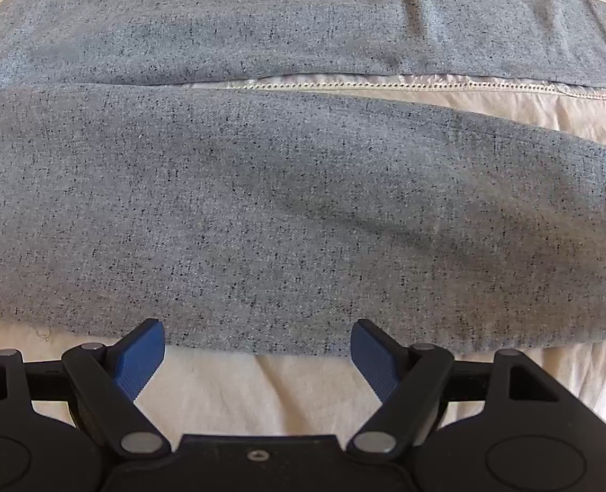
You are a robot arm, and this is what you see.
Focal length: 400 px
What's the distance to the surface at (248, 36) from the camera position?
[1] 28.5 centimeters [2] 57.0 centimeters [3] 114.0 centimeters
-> [1]
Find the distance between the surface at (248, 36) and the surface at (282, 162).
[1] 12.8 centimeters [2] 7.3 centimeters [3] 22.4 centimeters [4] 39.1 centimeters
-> [1]
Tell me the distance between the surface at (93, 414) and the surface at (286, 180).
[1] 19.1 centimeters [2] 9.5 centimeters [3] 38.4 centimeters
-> [1]
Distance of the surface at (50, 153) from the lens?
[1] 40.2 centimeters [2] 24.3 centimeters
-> [2]
